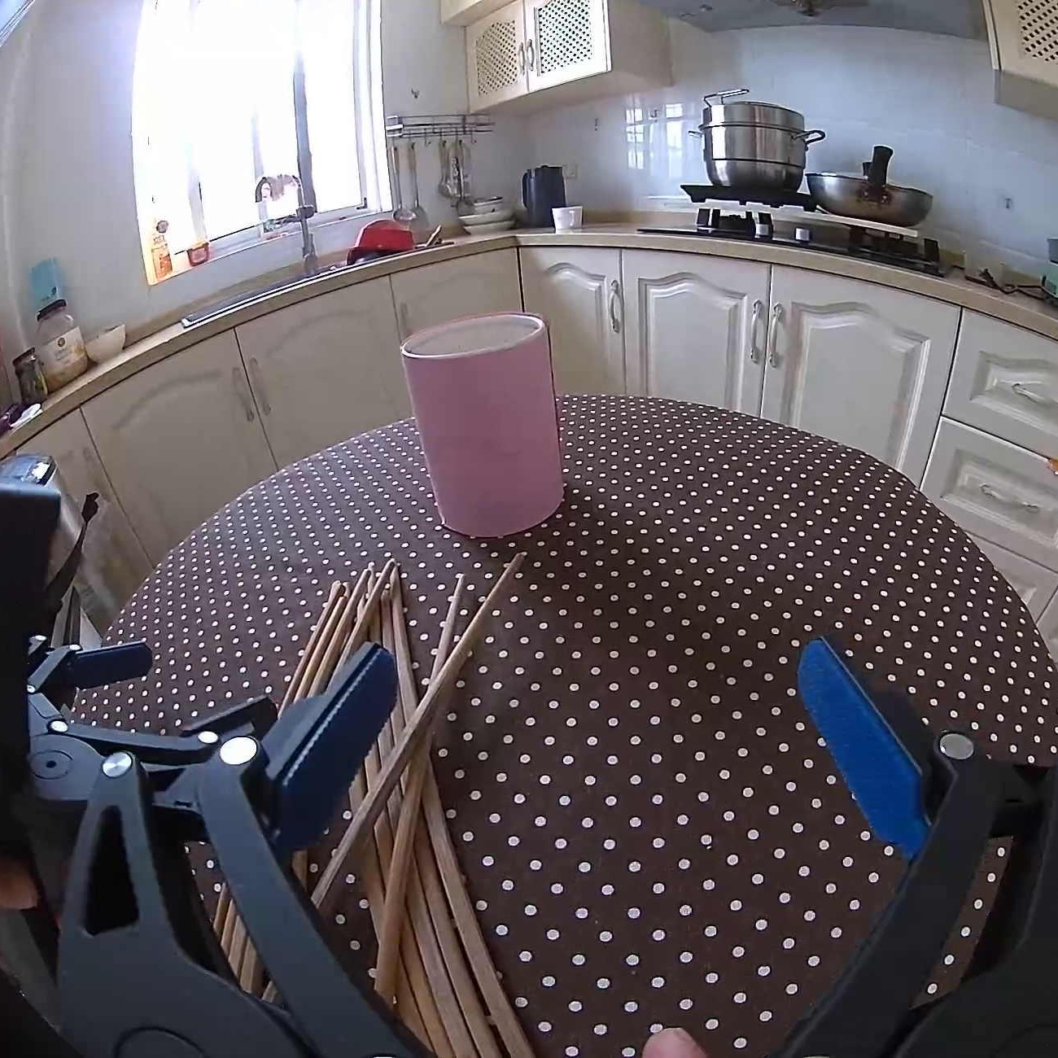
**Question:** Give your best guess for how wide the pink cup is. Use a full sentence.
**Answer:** The span of the pink cup from edge to edge is 7.6 centimeters.

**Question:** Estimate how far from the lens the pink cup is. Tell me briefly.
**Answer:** The pink cup sits 23.4 centimeters from the camera.

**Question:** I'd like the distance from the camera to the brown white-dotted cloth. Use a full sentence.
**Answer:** The scene depth at the brown white-dotted cloth is 13.7 centimeters.

